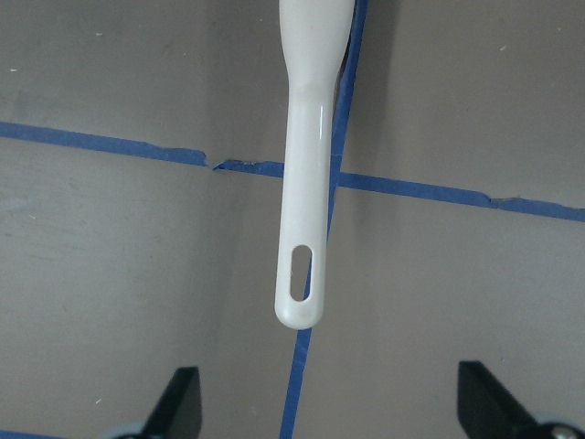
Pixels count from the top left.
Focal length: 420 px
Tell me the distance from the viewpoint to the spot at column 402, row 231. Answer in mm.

292 millimeters

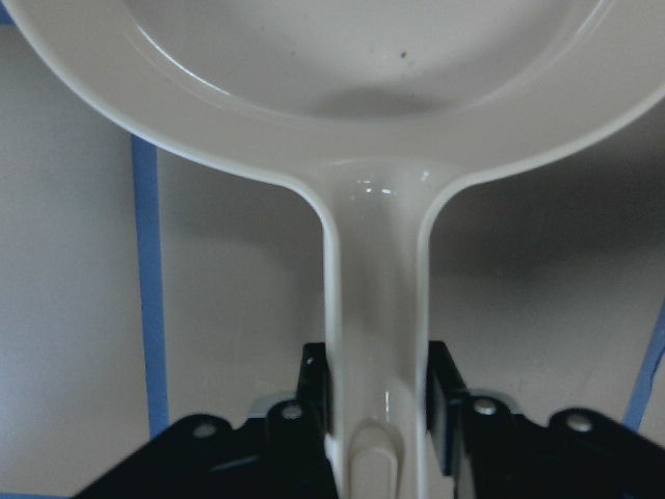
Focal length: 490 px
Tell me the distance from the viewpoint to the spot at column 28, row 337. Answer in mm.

223 millimeters

